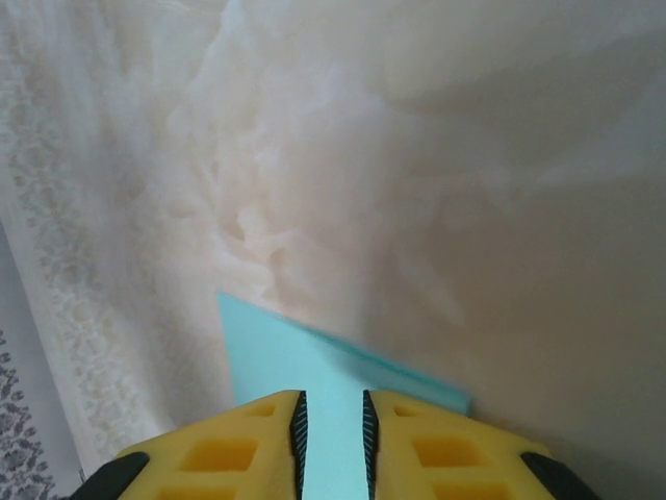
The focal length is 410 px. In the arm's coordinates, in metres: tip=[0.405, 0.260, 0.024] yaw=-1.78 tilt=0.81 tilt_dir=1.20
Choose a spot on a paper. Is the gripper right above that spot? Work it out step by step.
Paper: at (296, 355)
Going straight down, the gripper lands at: (367, 388)
Error right in the image ≈ -0.026 m
Error up in the image ≈ -0.002 m
Image right, in the arm's axes = (cos(yaw), sin(yaw)) = (cos(-1.78), sin(-1.78)) = (-0.208, -0.978)
Image up, in the arm's axes = (-sin(yaw), cos(yaw)) = (0.978, -0.208)
Move = error right · image right + error up · image up = -0.026 · (-0.208, -0.978) + (-0.002) · (0.978, -0.208) = (0.003, 0.026) m
Target = tip + move = (0.405, 0.260) + (0.003, 0.026) = (0.408, 0.286) m
Length of the move = √(0.003² + 0.026²) = 0.026 m
Lined up (within 0.02 m)? 0.026 ≥ 0.02, so no
